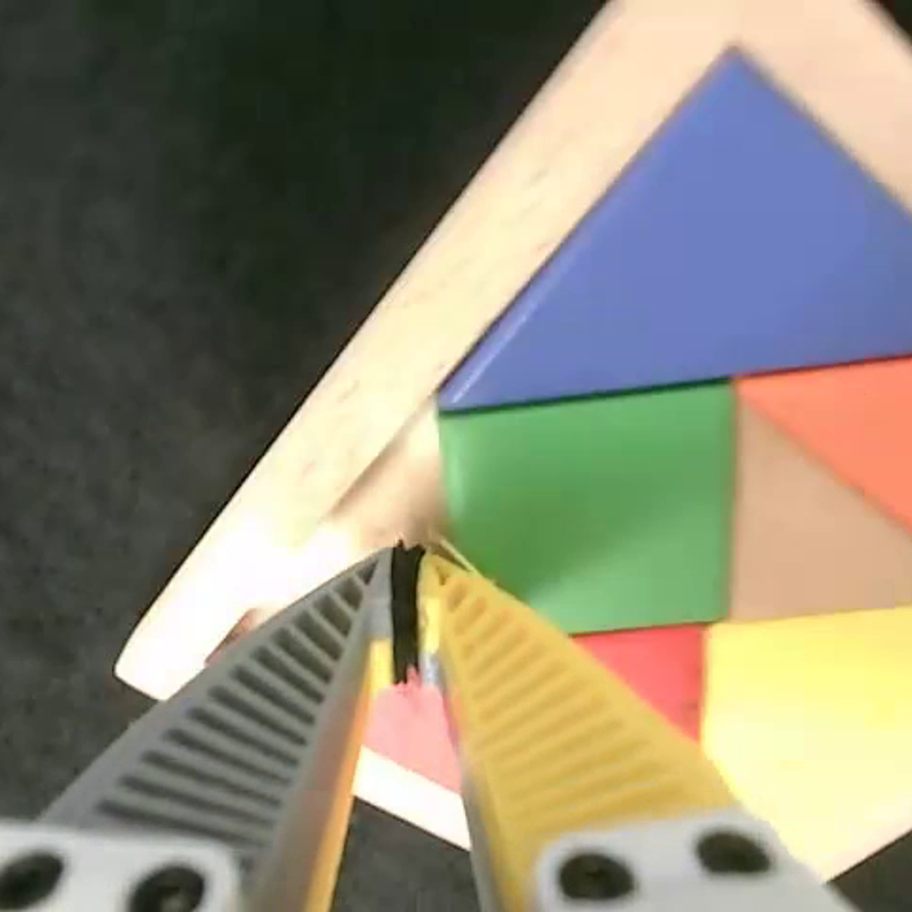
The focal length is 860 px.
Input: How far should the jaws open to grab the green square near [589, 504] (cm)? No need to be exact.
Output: ~4 centimeters
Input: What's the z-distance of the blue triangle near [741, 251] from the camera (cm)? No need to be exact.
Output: ~10 centimeters
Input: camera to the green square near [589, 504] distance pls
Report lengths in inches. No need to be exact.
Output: ~4 inches
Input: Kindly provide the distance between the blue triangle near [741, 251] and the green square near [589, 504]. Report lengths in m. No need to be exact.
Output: ~0.04 meters
